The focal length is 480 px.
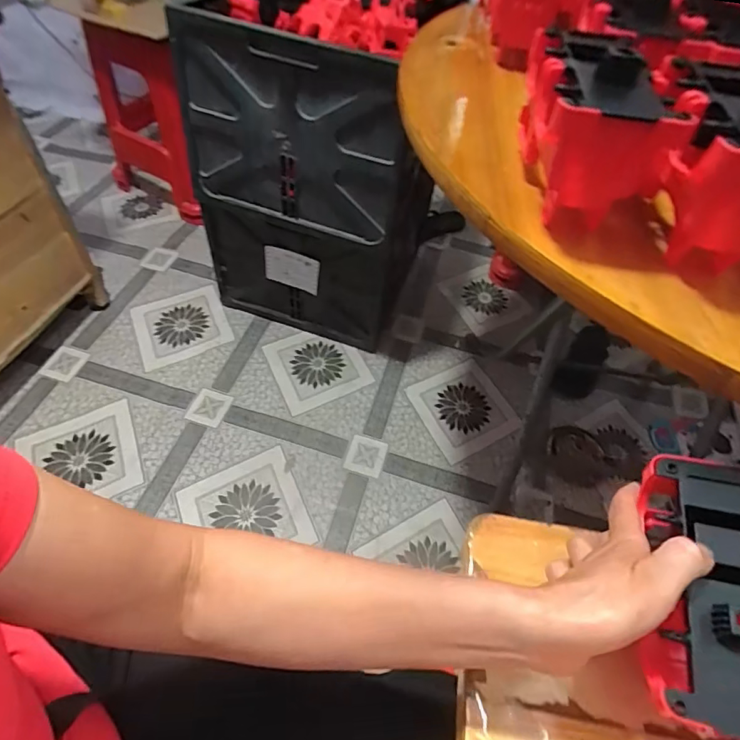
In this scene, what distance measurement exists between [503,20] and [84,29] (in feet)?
3.772

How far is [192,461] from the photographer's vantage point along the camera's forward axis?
3.244ft

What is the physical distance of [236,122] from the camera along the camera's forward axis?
844 millimetres

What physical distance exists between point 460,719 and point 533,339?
967 millimetres

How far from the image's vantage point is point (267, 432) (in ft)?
3.393

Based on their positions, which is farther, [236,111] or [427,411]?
[427,411]

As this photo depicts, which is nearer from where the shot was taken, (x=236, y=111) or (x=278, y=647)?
(x=278, y=647)

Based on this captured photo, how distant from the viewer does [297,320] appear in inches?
47.32

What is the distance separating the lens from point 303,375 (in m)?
1.152

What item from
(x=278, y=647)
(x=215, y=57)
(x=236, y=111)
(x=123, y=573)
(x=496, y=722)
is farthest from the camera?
(x=236, y=111)

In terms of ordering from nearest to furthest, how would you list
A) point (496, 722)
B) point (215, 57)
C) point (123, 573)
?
point (123, 573) → point (496, 722) → point (215, 57)

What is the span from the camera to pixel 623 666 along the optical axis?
0.332 m

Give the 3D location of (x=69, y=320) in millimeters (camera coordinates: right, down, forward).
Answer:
(-731, -121, 1179)

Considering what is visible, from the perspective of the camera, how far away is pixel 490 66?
2.063ft

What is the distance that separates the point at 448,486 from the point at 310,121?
740 millimetres

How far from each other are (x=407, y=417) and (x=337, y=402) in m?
0.164

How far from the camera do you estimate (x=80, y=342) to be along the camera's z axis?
3.751ft

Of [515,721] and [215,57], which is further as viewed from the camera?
[215,57]

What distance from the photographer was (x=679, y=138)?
30.2cm

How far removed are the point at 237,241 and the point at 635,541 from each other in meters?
0.970

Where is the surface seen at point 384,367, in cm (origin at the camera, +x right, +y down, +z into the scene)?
(3.5, -0.7, 119.6)

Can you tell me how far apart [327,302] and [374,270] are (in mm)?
178

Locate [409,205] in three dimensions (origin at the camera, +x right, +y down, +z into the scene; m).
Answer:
(0.097, -0.402, 1.180)
